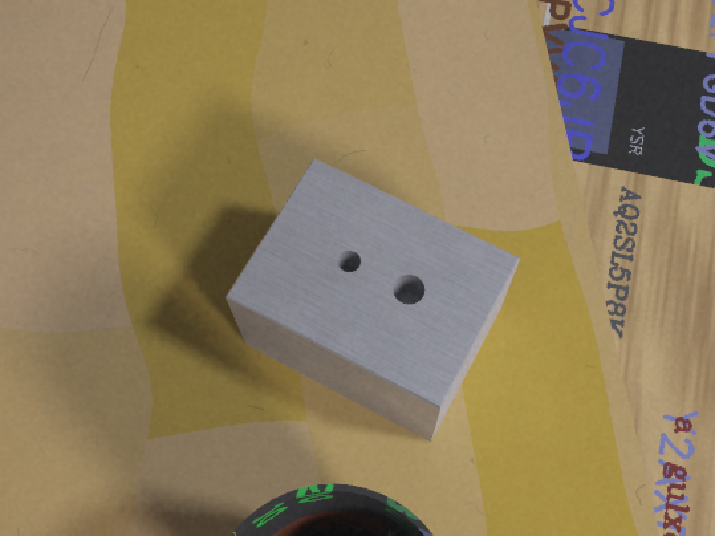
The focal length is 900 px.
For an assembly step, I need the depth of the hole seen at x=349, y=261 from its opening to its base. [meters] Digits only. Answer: 0.01
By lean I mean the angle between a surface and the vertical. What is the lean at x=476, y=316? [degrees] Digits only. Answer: 90
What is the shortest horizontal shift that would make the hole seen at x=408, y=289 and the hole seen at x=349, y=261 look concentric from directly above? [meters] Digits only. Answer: 0.02
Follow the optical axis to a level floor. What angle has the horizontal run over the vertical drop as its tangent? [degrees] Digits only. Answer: 23
